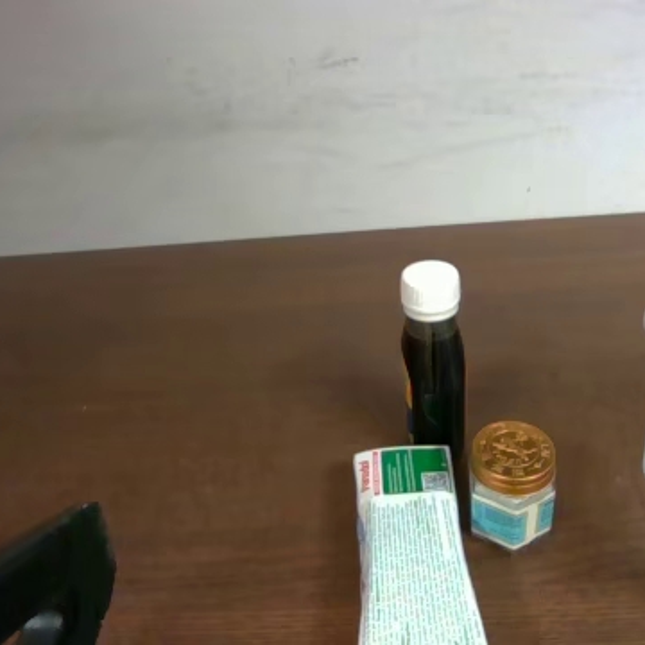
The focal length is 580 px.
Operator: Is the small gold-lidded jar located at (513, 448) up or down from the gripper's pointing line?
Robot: Down
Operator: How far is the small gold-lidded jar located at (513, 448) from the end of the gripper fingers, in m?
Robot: Roughly 0.185 m
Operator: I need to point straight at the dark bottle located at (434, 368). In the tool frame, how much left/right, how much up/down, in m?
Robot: 0.019 m right, then 0.081 m down
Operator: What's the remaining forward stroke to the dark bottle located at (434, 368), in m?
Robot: Roughly 0.190 m
